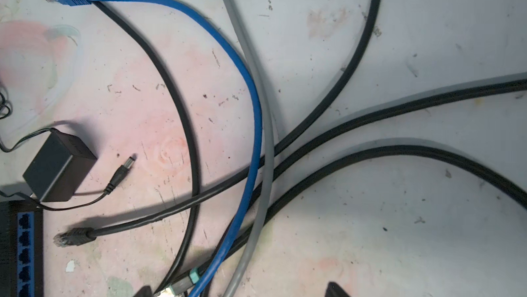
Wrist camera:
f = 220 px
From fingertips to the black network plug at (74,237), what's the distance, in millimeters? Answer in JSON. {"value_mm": 171}
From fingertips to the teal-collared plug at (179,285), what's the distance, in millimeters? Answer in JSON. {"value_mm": 81}
